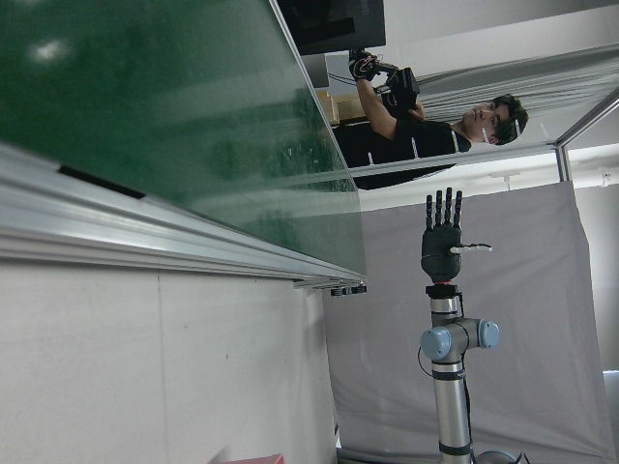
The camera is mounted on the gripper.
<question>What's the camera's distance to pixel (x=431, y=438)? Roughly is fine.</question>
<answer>158 centimetres</answer>
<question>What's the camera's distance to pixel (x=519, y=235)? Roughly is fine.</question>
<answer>159 centimetres</answer>
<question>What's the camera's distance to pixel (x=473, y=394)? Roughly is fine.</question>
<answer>157 centimetres</answer>
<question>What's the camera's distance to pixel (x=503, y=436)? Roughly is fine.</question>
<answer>153 centimetres</answer>
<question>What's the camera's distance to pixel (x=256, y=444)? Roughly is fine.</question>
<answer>84 centimetres</answer>
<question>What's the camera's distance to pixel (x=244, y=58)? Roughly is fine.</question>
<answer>32 centimetres</answer>
